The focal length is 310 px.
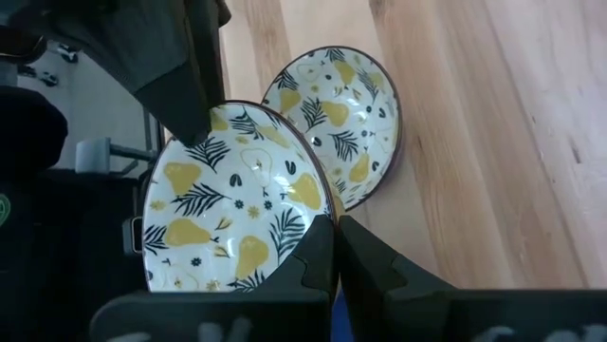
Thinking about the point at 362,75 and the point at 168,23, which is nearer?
the point at 168,23

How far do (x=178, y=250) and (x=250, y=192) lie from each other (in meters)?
0.05

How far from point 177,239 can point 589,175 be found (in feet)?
0.76

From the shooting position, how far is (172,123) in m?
0.13

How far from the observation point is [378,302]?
62 millimetres

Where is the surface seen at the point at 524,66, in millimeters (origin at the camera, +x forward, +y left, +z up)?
(198, -143, 69)

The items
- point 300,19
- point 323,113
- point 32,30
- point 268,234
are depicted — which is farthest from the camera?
point 300,19

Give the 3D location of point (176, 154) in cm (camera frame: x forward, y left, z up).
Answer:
(14.6, 6.1, 0.9)

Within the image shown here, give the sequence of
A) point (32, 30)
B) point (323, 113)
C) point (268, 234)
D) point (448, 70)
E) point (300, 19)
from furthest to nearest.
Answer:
point (300, 19)
point (323, 113)
point (448, 70)
point (268, 234)
point (32, 30)

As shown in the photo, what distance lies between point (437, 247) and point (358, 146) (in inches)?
3.76

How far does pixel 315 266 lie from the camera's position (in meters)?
0.07

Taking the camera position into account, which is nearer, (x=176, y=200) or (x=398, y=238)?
(x=176, y=200)

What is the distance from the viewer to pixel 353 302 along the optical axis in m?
0.08

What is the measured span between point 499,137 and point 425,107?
0.06 metres

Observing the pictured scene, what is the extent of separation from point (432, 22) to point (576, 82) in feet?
0.34

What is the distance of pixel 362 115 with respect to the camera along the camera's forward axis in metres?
0.25

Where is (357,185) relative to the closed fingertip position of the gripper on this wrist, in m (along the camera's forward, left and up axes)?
(0.131, -0.030, 0.008)

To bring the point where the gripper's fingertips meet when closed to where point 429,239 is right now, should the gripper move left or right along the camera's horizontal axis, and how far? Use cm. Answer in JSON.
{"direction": "right", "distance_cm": 8.1}

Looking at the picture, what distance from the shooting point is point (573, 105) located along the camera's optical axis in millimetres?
183

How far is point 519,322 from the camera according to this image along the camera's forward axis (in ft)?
0.12

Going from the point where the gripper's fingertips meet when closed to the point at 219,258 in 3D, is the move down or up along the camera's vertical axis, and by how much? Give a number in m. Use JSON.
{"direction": "down", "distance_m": 0.024}

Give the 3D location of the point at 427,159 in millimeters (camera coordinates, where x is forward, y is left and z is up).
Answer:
(230, -92, 10)

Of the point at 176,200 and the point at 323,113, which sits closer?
the point at 176,200

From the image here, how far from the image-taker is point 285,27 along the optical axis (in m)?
0.32

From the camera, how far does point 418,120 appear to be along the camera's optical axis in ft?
0.77

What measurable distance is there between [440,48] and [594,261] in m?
0.17

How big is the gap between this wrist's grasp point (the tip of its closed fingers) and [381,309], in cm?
4.9
